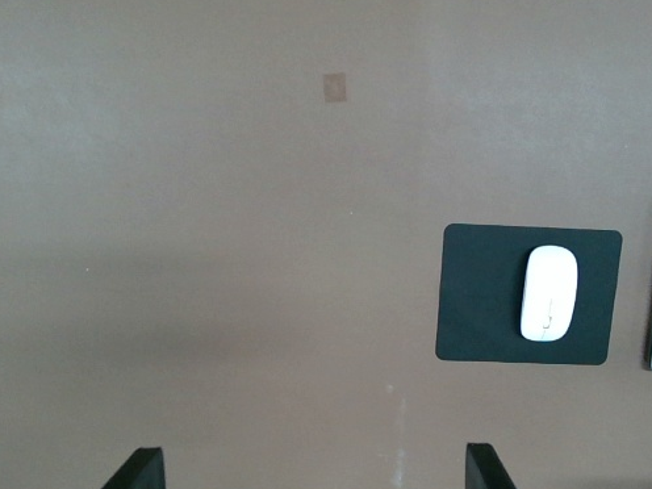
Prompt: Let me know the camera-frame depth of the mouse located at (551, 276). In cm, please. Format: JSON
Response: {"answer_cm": 57.0}

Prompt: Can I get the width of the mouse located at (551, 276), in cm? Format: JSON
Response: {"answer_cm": 5.9}

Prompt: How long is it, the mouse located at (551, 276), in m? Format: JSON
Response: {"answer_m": 0.108}

